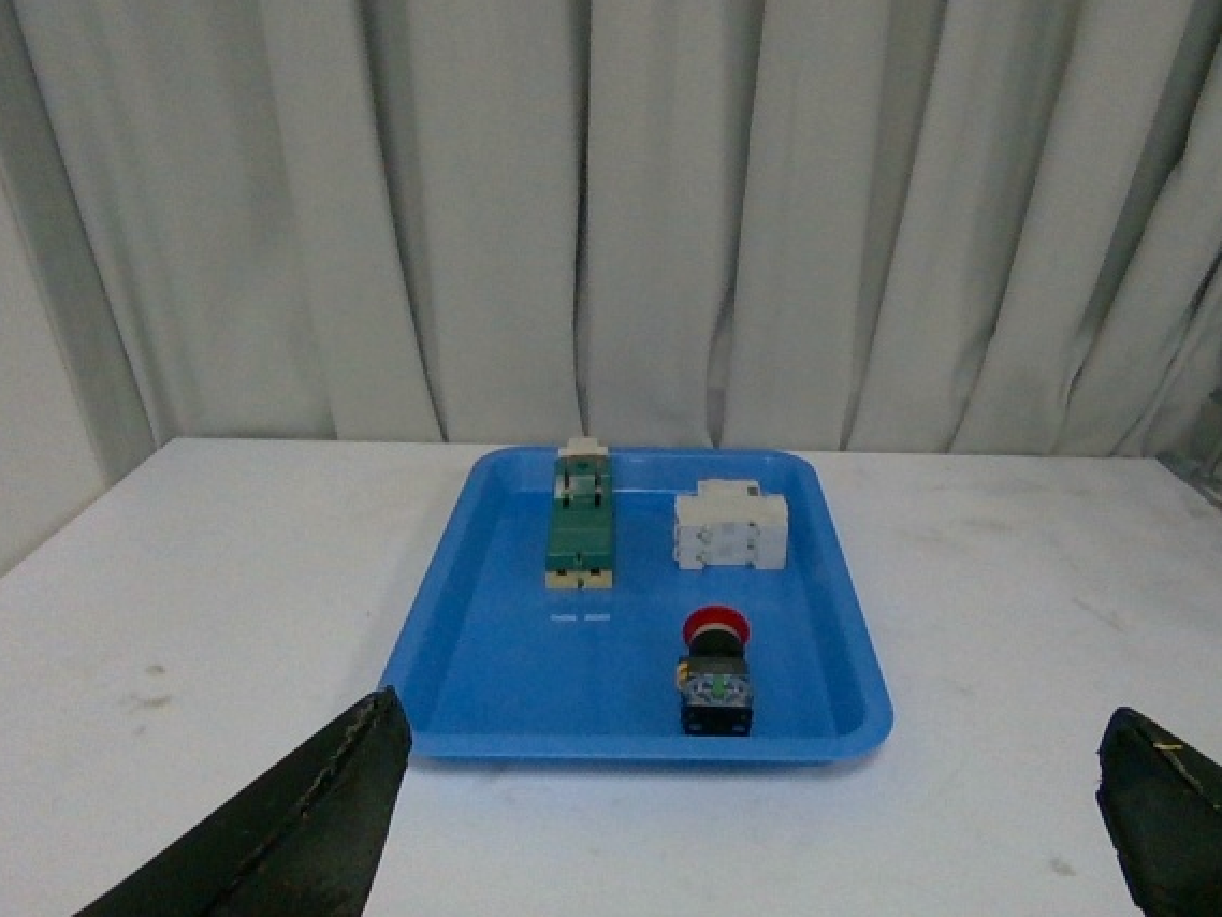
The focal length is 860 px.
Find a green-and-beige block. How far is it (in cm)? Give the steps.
Pixel: (585, 520)
Edges: (550, 514), (613, 514)
Span in the image = 613 - 550 = 63 px
Actual span ~ 4.2 cm
Depth = focal length * actual span / span in the image = 860 * 4.2 / 63 = 57.3 cm
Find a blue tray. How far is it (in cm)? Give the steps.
Pixel: (484, 677)
Edges: (417, 599), (859, 607)
Span in the image = sqrt((859 - 417)**2 + (607 - 599)**2) = 442 px
Actual span ~ 26.2 cm
Depth = focal length * actual span / span in the image = 860 * 26.2 / 442 = 51.0 cm
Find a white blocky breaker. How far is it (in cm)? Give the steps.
Pixel: (729, 529)
Edges: (675, 525), (787, 525)
Span in the image = 787 - 675 = 112 px
Actual span ~ 7.5 cm
Depth = focal length * actual span / span in the image = 860 * 7.5 / 112 = 57.6 cm
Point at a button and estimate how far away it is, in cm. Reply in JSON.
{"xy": [711, 668], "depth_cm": 45.4}
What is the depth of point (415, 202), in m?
0.63
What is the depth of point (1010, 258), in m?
0.66
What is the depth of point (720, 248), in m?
0.64
